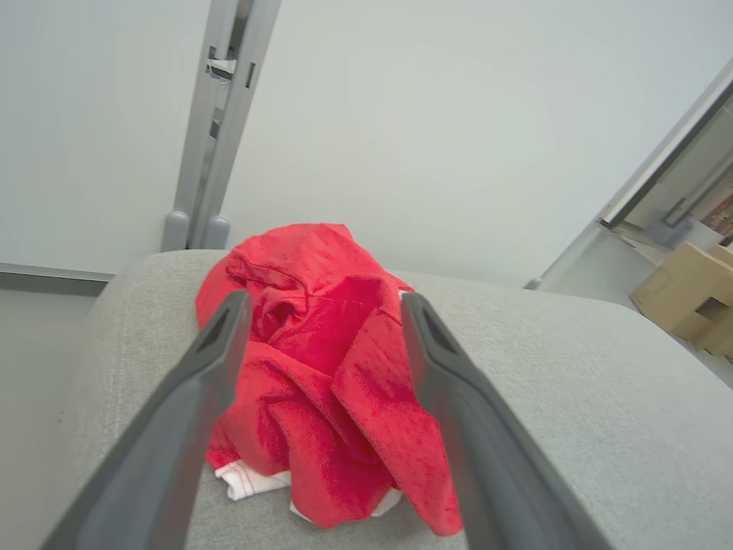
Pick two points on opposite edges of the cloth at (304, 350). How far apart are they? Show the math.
Actual size ≈ 22.4 cm
Opposite edges: (278, 228), (341, 522)
Size in pixels = √((341 - 278)² + (522 - 228)²) = 301 px
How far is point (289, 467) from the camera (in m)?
0.241
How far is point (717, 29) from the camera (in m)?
0.701
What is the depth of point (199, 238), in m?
0.702
